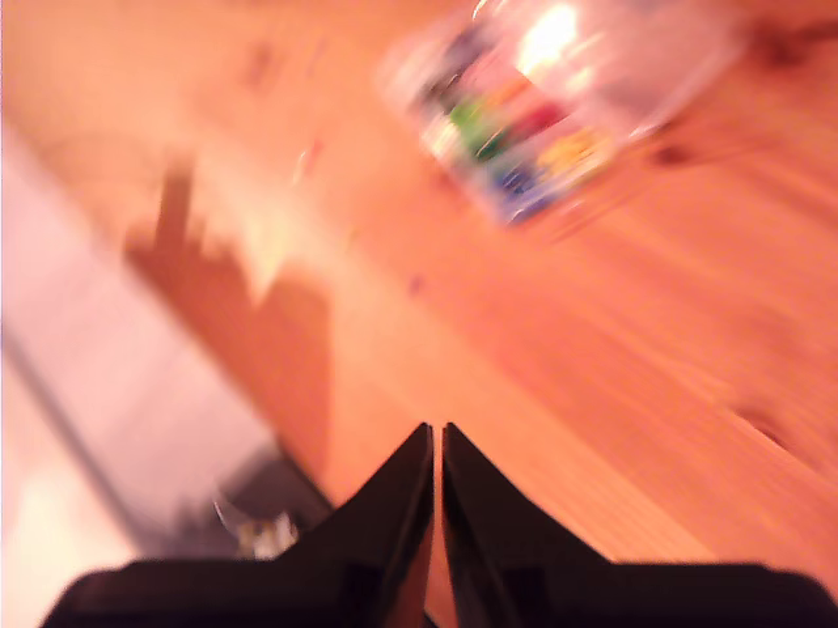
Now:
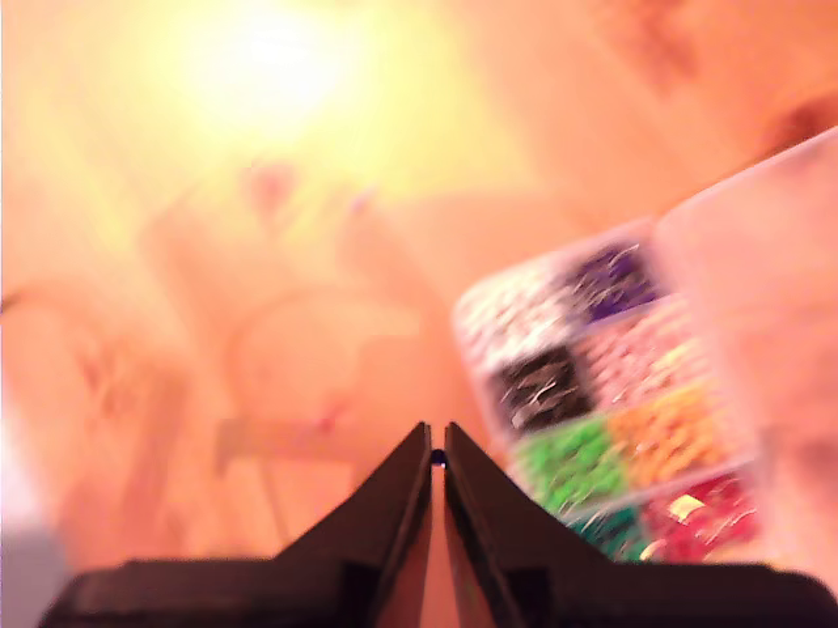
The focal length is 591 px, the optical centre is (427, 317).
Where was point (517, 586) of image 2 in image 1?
on the gripper
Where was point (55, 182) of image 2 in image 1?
[123, 115]
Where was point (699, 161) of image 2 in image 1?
out of view
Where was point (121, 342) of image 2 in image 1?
[173, 177]
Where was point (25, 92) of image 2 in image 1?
[99, 80]
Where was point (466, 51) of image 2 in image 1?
out of view
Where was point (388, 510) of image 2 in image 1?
on the gripper
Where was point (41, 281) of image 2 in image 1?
[116, 165]
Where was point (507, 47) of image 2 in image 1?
out of view
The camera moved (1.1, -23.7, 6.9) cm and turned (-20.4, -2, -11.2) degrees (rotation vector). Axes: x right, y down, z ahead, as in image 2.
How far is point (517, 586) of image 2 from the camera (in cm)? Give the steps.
Match in image 1: it moves with the camera, so can't triangulate
Depth by eye ≈ 6.7 cm
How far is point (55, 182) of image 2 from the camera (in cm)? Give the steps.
Match in image 1: (123, 115)
Lens distortion: small
With the camera's turn undone = (123, 115) rotated by (20.4, 2, 11.2) degrees = (157, -231)
Disparity in y = -231 - 182 = -413 px
Pixels from centre = -231 - 317 = -548 px
Depth = (focal length × move down - pixels from centre × move ahead) / disparity = (591 × (-23.7) - (-548) × 6.9) / (-413) = (-14006.7 - (-3781.2)) / (-413) = -10225.5 / (-413) = 24.8 cm
